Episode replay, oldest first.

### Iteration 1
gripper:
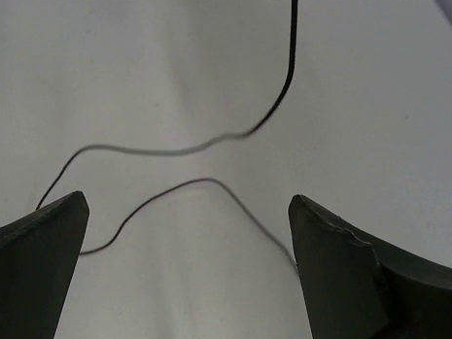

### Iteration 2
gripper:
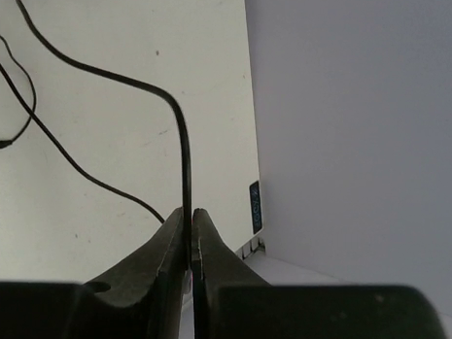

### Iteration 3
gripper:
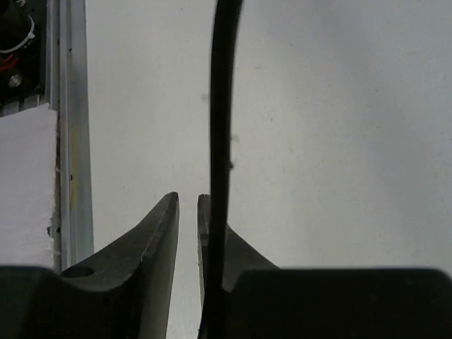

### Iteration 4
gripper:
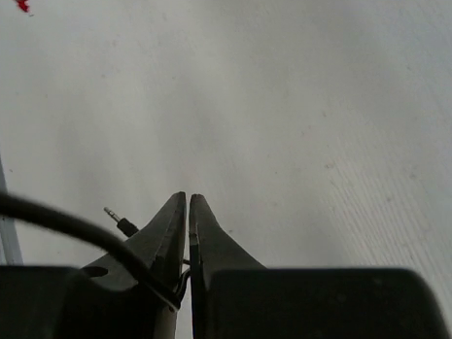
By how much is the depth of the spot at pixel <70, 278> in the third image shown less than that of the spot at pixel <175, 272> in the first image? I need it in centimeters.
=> 29.7
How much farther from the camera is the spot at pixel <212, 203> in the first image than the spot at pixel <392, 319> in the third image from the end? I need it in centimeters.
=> 37.2
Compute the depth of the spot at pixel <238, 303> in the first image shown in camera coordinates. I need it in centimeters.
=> 36.4
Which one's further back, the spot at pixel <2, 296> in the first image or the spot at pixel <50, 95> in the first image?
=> spot at pixel <50, 95> in the first image
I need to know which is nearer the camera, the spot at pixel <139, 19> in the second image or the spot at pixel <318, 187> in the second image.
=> spot at pixel <139, 19> in the second image
